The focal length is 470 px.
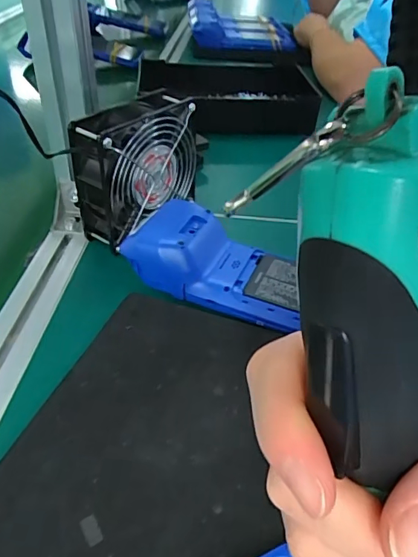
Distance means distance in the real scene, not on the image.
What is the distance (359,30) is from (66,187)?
21.41 inches

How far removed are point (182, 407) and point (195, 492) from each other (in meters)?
0.06

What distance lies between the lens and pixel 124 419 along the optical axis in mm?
302

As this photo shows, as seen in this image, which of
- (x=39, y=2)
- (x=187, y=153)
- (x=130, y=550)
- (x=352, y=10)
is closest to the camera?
(x=130, y=550)

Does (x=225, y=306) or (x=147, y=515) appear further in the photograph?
(x=225, y=306)

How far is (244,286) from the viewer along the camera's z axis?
0.38 m

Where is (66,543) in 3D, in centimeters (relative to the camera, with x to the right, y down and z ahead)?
(-7.2, 13.5, 24.6)

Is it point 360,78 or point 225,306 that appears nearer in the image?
point 225,306

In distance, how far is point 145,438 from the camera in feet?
0.95

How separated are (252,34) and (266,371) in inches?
38.38

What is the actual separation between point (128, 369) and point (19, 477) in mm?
94

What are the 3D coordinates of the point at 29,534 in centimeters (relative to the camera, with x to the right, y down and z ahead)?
(-9.2, 13.2, 24.8)

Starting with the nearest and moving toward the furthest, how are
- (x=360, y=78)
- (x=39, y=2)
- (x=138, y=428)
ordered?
1. (x=138, y=428)
2. (x=39, y=2)
3. (x=360, y=78)

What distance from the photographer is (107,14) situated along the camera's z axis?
97.5 centimetres

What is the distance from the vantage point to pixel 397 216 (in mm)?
89

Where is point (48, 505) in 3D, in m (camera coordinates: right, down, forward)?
(-0.086, 0.122, 0.259)

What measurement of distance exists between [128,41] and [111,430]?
954 mm

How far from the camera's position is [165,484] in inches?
10.58

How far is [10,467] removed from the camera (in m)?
0.27

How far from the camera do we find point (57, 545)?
245 millimetres

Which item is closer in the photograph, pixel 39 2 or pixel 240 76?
pixel 39 2

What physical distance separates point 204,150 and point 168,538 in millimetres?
435

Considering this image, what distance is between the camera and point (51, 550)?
0.798 feet
